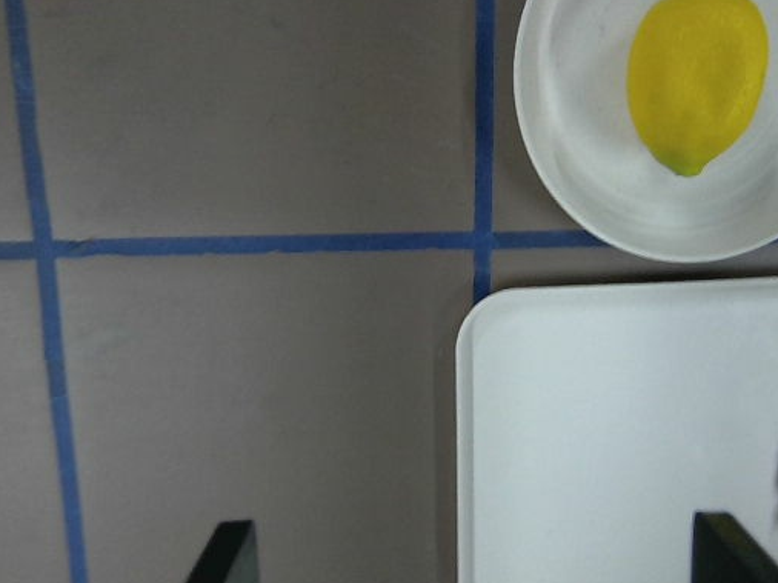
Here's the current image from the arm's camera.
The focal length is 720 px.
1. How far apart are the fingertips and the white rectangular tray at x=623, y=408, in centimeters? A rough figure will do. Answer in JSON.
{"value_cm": 29}
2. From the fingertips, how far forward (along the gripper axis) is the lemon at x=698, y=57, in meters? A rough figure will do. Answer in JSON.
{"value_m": 0.19}
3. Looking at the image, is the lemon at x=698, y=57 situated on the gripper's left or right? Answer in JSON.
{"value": "right"}
